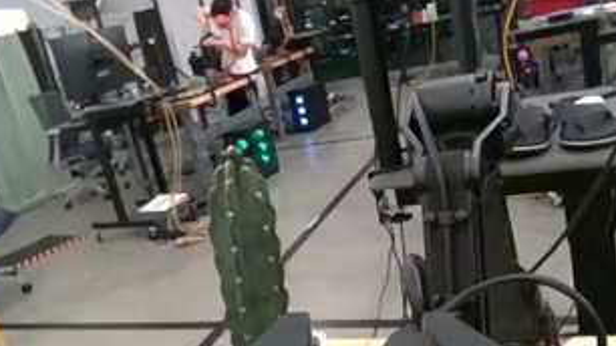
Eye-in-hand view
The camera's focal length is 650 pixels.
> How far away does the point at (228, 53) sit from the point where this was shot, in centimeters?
~525.5 cm
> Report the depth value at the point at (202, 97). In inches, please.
~189.0 in
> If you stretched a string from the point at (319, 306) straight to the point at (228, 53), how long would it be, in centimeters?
~292.8 cm
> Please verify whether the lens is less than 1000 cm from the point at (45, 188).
yes
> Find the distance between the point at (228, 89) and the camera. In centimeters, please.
~500.1 cm
